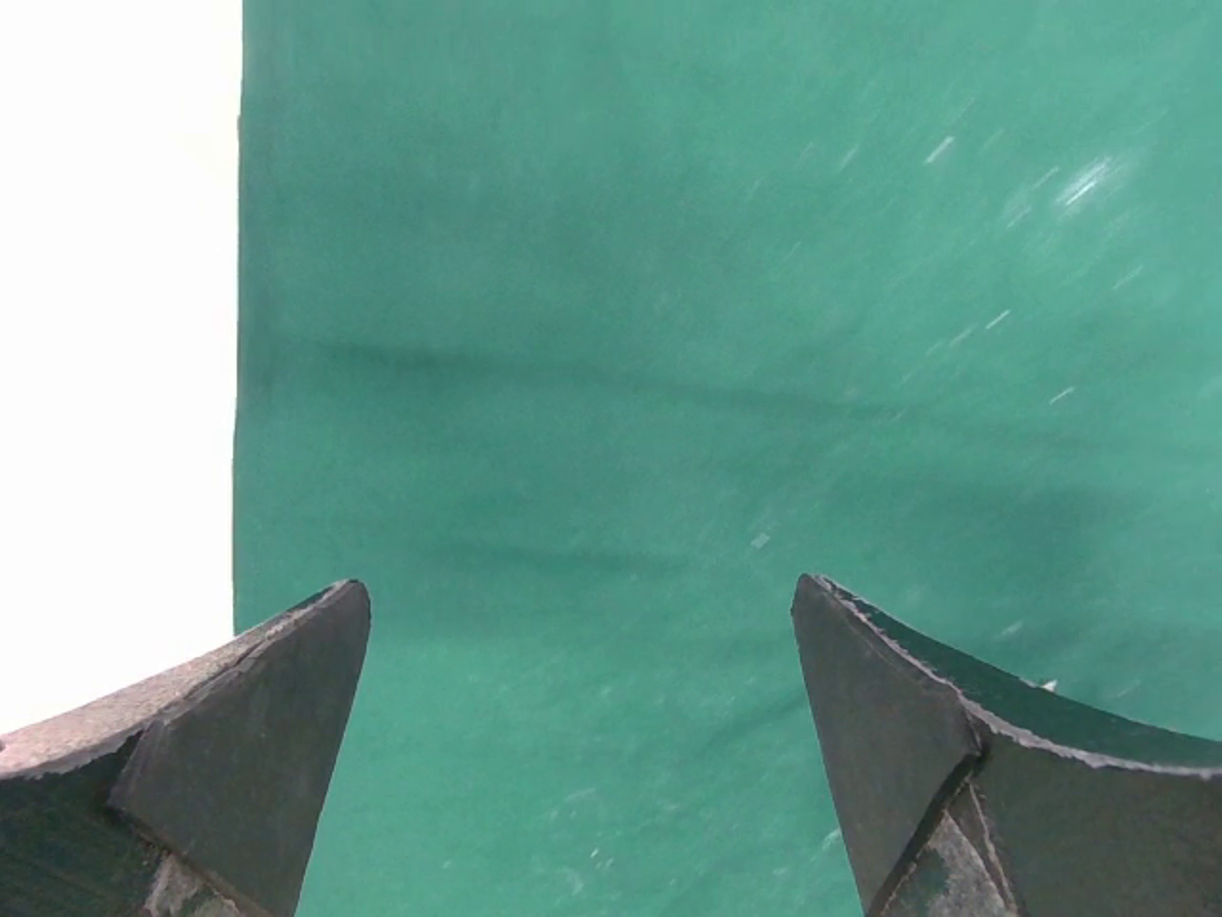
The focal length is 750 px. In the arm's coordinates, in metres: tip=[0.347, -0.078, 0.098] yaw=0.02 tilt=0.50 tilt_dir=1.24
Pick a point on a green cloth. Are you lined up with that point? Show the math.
Green cloth: pixel (655, 310)
Going straight down, the gripper lands at: (542, 445)
Offset right in the picture ≈ 0.035 m
Offset up in the picture ≈ 0.039 m
Picture right, in the arm's axes = (cos(yaw), sin(yaw)) = (cos(0.02), sin(0.02)) = (1.000, 0.020)
Picture up, in the arm's axes = (-sin(yaw), cos(yaw)) = (-0.020, 1.000)
Move = offset right × picture right + offset up × picture up = 0.035 × (1.000, 0.020) + 0.039 × (-0.020, 1.000) = (0.034, 0.040) m
Goal = tip + move = (0.347, -0.078) + (0.034, 0.040) = (0.381, -0.038) m
Distance to move = √(0.034² + 0.040²) = 0.052 m
Lined up (within 0.02 m)? 0.052 ≥ 0.02, so no
